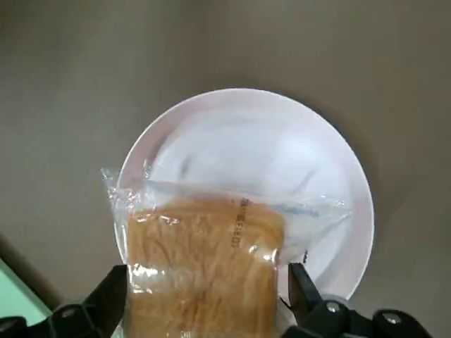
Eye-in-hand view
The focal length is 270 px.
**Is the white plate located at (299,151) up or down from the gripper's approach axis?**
up

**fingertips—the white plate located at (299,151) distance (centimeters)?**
~10.0 cm

